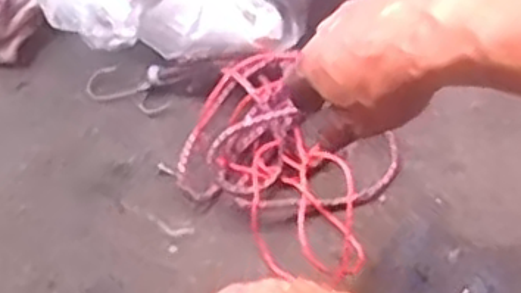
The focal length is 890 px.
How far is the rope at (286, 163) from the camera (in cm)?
67.2
